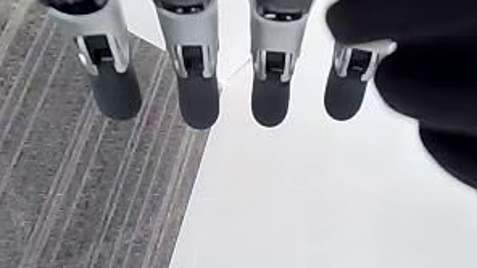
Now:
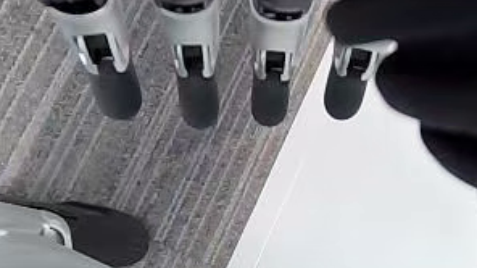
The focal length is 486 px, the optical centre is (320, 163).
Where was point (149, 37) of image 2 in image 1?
[23, 144]
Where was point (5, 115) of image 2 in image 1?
out of view
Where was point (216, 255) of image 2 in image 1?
out of view
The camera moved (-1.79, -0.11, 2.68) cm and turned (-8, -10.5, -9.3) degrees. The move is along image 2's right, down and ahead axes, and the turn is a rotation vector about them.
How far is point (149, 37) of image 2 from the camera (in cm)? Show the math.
Match in image 1: (23, 144)
Lens distortion: small
Without the rotation = (23, 144) rotated by (8, 10.5, 9.3) degrees = (141, 42)
Disparity in x = 141 - 149 = -8 px, too small to triangulate
Depth by eye ≈ 58.4 cm
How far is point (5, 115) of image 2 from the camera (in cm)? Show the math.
Match in image 1: out of view, so can't triangulate
Depth by eye ≈ 51.9 cm
